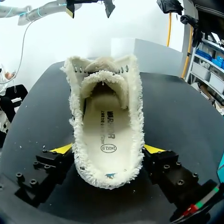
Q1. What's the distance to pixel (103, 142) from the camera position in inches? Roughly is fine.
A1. 4 inches

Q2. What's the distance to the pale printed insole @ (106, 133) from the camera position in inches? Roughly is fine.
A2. 5 inches

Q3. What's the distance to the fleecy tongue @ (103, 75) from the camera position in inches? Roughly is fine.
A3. 4 inches

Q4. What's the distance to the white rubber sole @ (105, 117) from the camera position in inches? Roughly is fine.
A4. 5 inches

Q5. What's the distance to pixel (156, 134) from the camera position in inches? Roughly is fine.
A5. 6 inches

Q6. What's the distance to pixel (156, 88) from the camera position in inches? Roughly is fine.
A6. 11 inches

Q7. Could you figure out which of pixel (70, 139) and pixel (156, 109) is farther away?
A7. Pixel (156, 109)

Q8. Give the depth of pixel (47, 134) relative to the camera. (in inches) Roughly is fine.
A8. 5 inches

